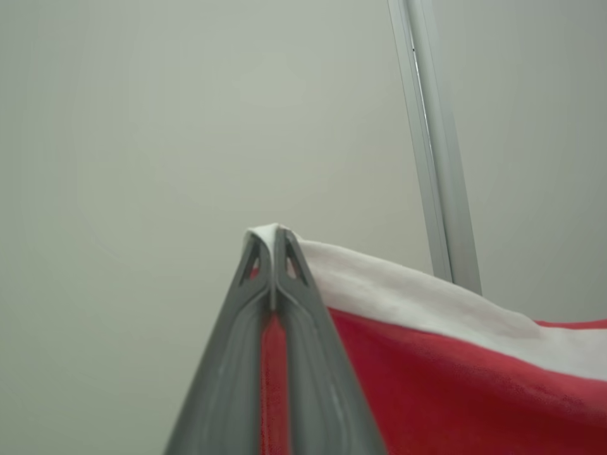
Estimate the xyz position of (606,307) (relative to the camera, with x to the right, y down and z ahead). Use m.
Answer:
(0.476, 0.126, 0.504)

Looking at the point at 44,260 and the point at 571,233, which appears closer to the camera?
the point at 44,260

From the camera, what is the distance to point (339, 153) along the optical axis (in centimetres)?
48.0

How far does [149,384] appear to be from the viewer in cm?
43.0

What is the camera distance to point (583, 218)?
507 mm

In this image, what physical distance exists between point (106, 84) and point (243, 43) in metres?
0.225

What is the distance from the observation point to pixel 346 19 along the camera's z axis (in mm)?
490

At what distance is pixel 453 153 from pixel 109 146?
0.528m

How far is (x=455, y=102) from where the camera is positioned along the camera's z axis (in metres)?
0.494

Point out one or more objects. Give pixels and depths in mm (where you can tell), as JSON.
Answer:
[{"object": "garment", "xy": [477, 373]}, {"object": "metal post", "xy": [439, 190], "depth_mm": 495}]

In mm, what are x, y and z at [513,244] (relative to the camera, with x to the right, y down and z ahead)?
(321, 27, 496)

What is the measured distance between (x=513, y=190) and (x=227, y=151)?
448 mm

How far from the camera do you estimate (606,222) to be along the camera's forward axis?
1.670 feet

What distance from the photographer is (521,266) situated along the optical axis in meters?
0.495

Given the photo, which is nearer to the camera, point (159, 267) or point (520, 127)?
point (159, 267)

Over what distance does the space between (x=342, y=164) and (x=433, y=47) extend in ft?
0.784

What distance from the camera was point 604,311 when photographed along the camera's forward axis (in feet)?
1.651
